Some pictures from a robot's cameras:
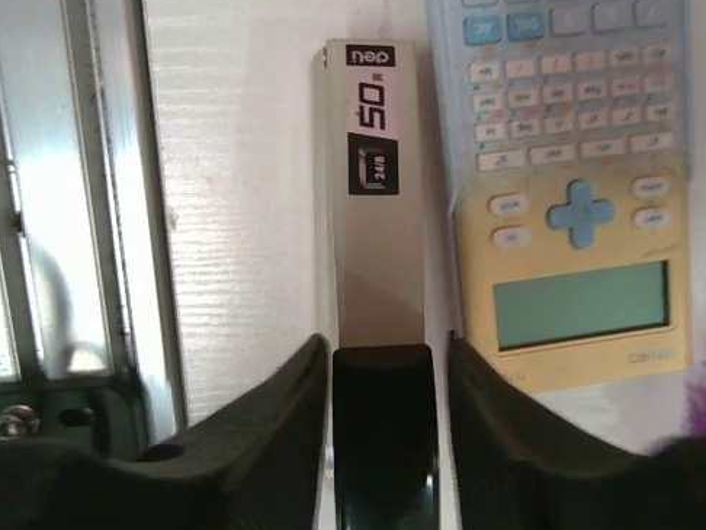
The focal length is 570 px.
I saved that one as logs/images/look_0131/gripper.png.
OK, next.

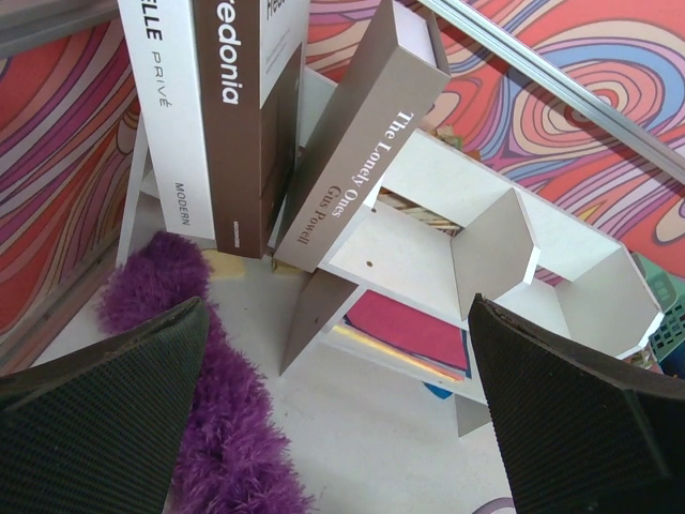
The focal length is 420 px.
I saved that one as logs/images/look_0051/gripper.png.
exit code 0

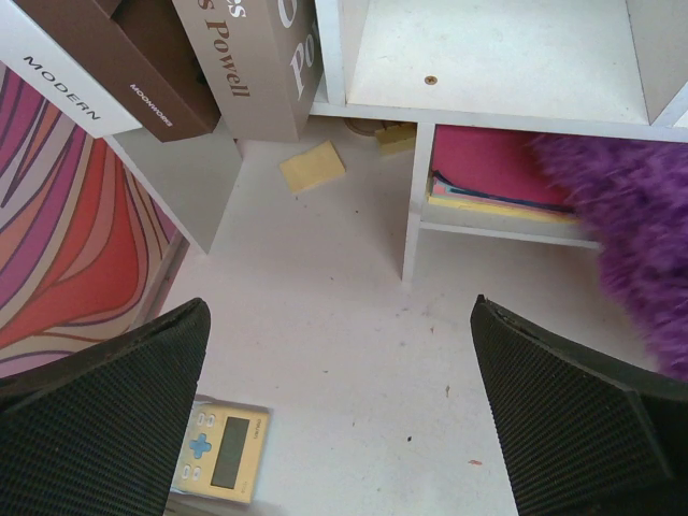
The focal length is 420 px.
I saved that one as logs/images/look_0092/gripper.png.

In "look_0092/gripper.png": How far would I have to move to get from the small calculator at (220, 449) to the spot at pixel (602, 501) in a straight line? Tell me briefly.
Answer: Roughly 37.6 cm.
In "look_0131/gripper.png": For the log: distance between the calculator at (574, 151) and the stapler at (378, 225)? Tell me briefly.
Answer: Roughly 7.0 cm.
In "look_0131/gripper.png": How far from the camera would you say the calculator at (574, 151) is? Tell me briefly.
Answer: Its depth is about 17.0 cm.
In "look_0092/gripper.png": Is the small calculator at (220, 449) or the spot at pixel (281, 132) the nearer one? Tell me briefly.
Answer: The closer one is the spot at pixel (281, 132).
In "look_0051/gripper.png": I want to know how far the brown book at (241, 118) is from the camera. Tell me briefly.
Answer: Its depth is about 28.1 cm.
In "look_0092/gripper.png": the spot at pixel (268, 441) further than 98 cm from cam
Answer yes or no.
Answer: No
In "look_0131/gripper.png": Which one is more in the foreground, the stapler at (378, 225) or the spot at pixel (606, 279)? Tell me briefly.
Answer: The stapler at (378, 225) is nearer the lens.
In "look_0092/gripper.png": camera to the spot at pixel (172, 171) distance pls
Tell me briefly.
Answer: Close to 41.2 cm.
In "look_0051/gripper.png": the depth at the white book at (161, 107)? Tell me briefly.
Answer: That's 28.2 cm.
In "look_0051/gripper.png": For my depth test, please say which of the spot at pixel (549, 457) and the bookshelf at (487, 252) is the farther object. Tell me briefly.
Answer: The bookshelf at (487, 252) is farther.
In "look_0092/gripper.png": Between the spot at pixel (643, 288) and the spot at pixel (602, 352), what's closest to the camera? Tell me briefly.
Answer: The spot at pixel (643, 288) is the nearer one.
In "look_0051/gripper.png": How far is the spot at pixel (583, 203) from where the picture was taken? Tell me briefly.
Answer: That's 80.8 cm.
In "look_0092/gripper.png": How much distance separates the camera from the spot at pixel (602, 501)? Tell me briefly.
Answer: I'd say 7.8 cm.
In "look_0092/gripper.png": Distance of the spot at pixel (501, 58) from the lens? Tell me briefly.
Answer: Looks like 26.8 cm.
